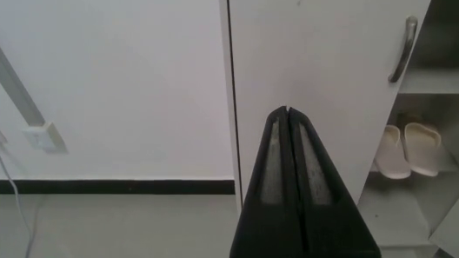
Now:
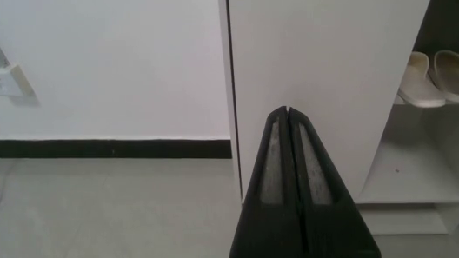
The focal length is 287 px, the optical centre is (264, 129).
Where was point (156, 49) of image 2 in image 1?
[172, 111]
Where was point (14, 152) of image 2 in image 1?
[43, 189]
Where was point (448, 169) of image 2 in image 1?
[419, 213]
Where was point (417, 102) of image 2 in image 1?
[387, 172]
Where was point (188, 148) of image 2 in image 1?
[196, 187]
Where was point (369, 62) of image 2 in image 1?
[346, 158]
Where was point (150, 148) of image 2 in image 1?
[164, 186]
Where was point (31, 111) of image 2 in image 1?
[61, 157]
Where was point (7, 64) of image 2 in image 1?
[44, 123]
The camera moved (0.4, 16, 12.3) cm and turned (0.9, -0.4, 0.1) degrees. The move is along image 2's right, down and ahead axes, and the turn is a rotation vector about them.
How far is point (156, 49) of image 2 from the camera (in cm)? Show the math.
Same point in image 1: (172, 111)
Lens distortion: small
Corrected for the turn = (172, 111) rotated by (-0.9, 0.4, -0.1) degrees = (174, 116)
Disparity in y = 116 - 49 = 67 px
Pixels from centre = 116 - 129 = -13 px
Depth = (focal length * move down - pixels from centre * move ahead) / disparity = (287 * 16 - (-13) * 12.3) / 67 = (4592 - (-159.9)) / 67 = 4751.9 / 67 = 70.9 cm
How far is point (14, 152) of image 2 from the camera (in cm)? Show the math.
Same point in image 1: (43, 189)
Lens distortion: small
Corrected for the turn = (43, 189) rotated by (-0.9, 0.4, -0.1) degrees = (46, 194)
Disparity in y = 194 - 152 = 42 px
Pixels from centre = 194 - 129 = 65 px
Depth = (focal length * move down - pixels from centre * move ahead) / disparity = (287 * 16 - 65 * 12.3) / 42 = (4592 - 799.5) / 42 = 3792.5 / 42 = 90.3 cm
